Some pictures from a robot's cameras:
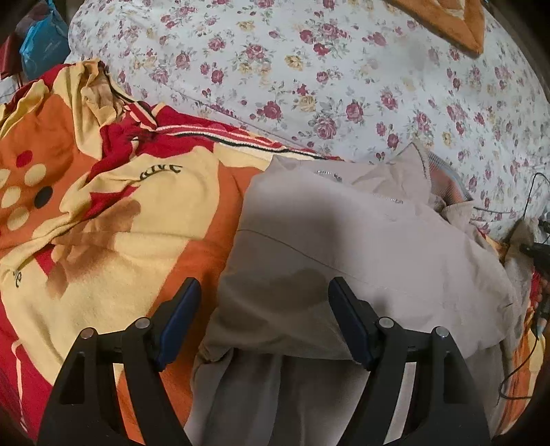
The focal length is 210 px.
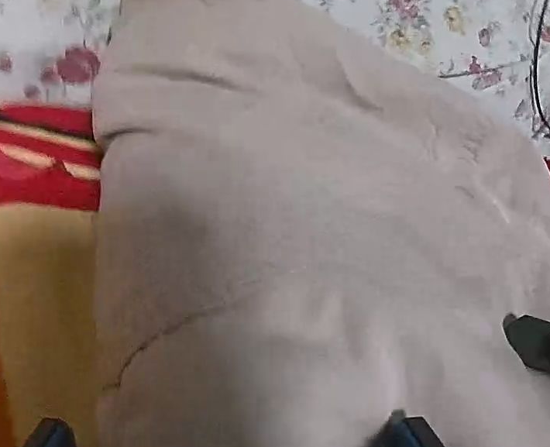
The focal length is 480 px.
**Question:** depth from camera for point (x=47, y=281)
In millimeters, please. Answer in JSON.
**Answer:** {"result_mm": 171}

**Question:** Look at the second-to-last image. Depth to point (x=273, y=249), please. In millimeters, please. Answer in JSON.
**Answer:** {"result_mm": 125}

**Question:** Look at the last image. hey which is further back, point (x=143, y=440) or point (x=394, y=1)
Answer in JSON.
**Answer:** {"result": "point (x=394, y=1)"}

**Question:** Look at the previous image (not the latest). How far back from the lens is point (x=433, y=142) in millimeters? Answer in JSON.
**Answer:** {"result_mm": 223}

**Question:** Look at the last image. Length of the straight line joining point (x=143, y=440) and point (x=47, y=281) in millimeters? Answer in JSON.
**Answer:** {"result_mm": 97}

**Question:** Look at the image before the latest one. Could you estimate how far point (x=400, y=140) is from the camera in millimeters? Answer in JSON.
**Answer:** {"result_mm": 234}

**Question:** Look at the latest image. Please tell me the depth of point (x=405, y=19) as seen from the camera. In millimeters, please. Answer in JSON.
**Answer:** {"result_mm": 317}

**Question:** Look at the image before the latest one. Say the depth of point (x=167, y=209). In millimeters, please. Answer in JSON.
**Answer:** {"result_mm": 164}

